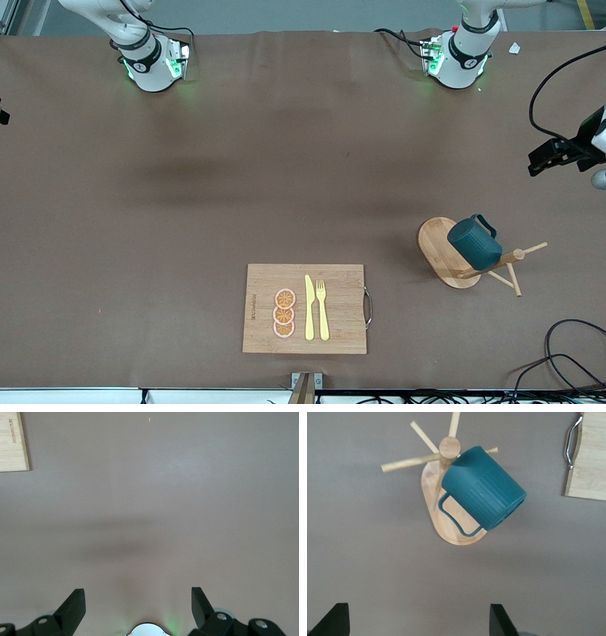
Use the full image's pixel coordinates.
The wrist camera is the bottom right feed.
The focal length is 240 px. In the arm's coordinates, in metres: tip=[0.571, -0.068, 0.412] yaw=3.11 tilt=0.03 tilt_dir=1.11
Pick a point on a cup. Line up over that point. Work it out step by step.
Cup: pixel (485, 488)
Where the gripper would land: (432, 534)
Gap right in the image ≈ 0.073 m
Gap up in the image ≈ 0.093 m
Image right, in the arm's axes = (cos(yaw), sin(yaw)) = (cos(3.11), sin(3.11)) = (-1.000, 0.032)
Image up, in the arm's axes = (-sin(yaw), cos(yaw)) = (-0.032, -1.000)
Move = gap right * image right + gap up * image up = 0.073 * (-1.000, 0.032) + 0.093 * (-0.032, -1.000) = (-0.076, -0.091) m
Goal = tip + move = (0.571, -0.068) + (-0.076, -0.091) = (0.495, -0.159) m
Length of the move = sqrt((-0.076)^2 + (-0.091)^2) = 0.119 m
Lined up already (within 0.02 m)? 0.119 >= 0.02, so no
